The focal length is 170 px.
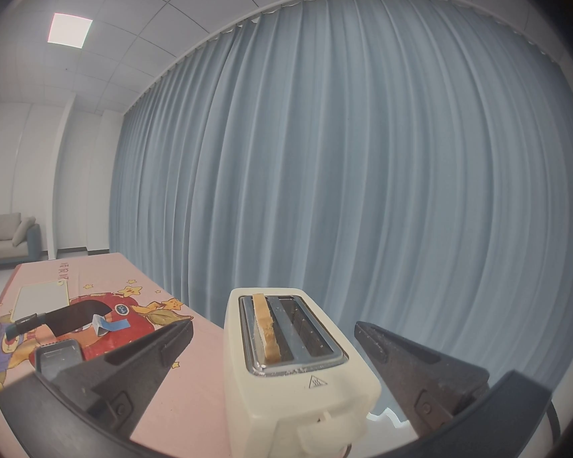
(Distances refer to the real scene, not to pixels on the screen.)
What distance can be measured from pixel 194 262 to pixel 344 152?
1.124 metres

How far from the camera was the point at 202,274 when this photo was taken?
1094mm

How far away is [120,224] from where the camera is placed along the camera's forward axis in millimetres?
1982

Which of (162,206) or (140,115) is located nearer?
(162,206)

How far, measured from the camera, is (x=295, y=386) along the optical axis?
0.331 feet

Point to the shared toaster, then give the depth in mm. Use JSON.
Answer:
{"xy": [276, 396], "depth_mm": 91}

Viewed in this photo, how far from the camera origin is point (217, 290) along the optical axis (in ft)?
3.402

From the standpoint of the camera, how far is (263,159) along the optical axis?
884mm

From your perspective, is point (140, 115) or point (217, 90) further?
point (140, 115)

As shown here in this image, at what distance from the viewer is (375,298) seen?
2.289 ft

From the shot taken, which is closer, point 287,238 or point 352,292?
point 352,292

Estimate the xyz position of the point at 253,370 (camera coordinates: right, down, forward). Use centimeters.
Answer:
(-2.6, 11.5, 11.3)

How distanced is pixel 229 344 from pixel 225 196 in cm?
96.0

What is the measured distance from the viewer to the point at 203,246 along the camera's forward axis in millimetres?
1080

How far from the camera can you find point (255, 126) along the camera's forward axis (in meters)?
0.876

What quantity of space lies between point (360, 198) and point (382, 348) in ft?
2.253

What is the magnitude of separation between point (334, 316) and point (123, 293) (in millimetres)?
833

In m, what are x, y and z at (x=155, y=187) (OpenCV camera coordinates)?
(-1.264, -0.425, 1.398)
